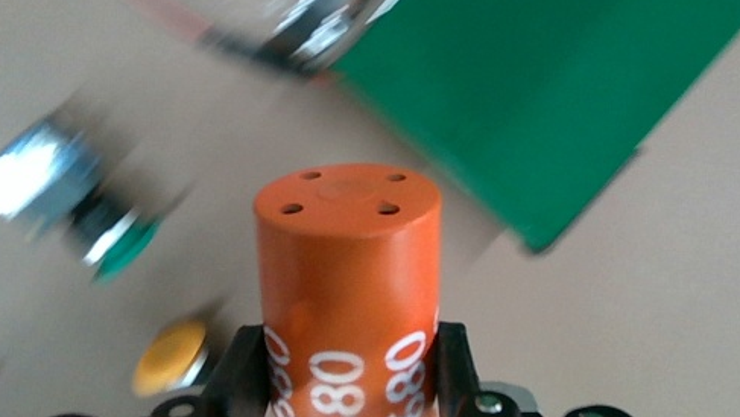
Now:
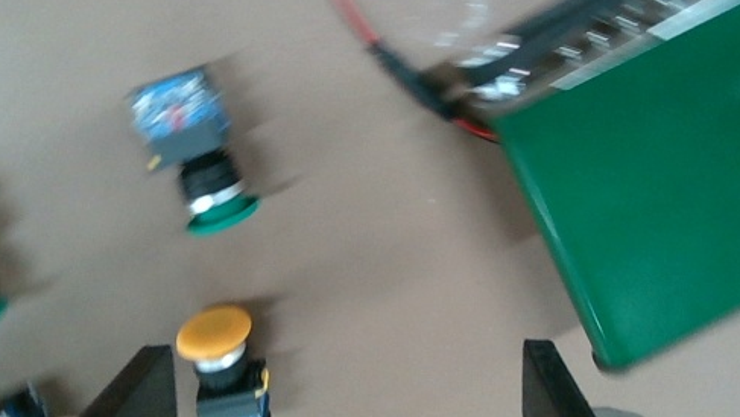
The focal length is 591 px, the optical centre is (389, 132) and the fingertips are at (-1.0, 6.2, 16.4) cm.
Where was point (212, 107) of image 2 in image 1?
[69, 155]
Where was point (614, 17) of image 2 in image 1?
out of view
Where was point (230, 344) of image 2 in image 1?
[189, 357]
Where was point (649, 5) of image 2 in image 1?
out of view
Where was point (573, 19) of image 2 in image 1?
out of view
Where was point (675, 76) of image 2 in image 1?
out of view
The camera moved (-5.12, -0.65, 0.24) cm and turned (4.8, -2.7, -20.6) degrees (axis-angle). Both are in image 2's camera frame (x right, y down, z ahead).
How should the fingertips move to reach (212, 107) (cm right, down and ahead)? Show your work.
Match in image 1: (69, 155)
Lens distortion: small
Without the rotation = (69, 155) rotated by (-4.8, 2.7, 20.6) degrees = (107, 96)
Shift in x = 107 − 212 = -105 px
Pixels from centre = 107 − 389 = -282 px
Depth = (focal length × move right − pixels from centre × move ahead) ÷ shift = (591 × (-5.12) − (-282) × 0.24) ÷ (-105) = (-3025.92 − (-67.68)) ÷ (-105) = -2958.24 ÷ (-105) = 28.2 cm
Right of the camera = (x − centre x) × depth ÷ focal length = (212 − 389) × 28.2 ÷ 591 = -8.4 cm
Down from the camera = (y − centre y) × depth ÷ focal length = (107 − 132) × 28.2 ÷ 591 = -1.2 cm
Offset = (right, down, depth) − fingertips = (-8.4, -1.2, 28.2) − (-1.0, 6.2, 16.4) = (-7.4, -7.4, 11.8) cm
If I closed now, would that point be between the fingertips? no
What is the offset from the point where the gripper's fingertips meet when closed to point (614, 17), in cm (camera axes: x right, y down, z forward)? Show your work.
Match in image 1: out of view, so can't triangulate
Depth by eye ≈ 26.9 cm
Right of the camera = (x − centre x) × depth ÷ focal length = (614 − 389) × 26.9 ÷ 591 = 10.2 cm
Down from the camera = (y − centre y) × depth ÷ focal length = (17 − 132) × 26.9 ÷ 591 = -5.2 cm
Offset = (right, down, depth) − fingertips = (10.2, -5.2, 26.9) − (-1.0, 6.2, 16.4) = (11.2, -11.4, 10.5) cm
If I closed now, would that point be between the fingertips? no
